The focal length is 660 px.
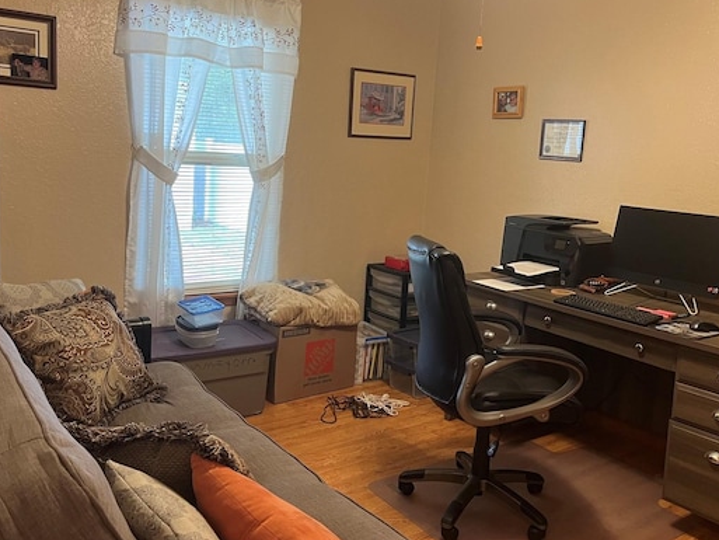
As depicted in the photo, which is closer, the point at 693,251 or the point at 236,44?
the point at 693,251

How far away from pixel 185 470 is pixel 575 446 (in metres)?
2.51

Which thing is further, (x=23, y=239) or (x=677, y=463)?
(x=23, y=239)

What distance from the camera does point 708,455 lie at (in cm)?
242

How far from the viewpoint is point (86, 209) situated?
3.24m

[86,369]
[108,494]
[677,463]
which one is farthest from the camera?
[677,463]

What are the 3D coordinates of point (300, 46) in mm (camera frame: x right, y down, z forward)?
(-334, -1268, 3746)

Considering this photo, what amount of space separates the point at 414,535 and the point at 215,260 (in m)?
1.94

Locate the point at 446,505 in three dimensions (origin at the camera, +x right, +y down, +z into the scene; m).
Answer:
(0.35, 0.94, 2.69)

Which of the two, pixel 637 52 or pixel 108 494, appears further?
pixel 637 52

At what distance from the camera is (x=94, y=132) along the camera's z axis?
320cm

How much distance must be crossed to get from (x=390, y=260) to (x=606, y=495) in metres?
1.95

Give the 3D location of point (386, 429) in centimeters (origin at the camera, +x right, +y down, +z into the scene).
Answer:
(13, 80, 334)

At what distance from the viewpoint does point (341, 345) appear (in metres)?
3.75

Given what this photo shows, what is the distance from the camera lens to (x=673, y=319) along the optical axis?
269 centimetres

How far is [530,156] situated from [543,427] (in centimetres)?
150

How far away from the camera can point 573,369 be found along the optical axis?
8.07 feet

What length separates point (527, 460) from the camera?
3101 millimetres

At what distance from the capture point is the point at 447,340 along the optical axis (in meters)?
2.39

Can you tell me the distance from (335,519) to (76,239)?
2.20 metres

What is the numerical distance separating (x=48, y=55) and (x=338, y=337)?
6.56 ft

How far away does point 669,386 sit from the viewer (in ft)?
10.6

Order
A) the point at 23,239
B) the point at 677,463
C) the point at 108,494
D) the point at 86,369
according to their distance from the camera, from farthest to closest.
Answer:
the point at 23,239, the point at 677,463, the point at 86,369, the point at 108,494
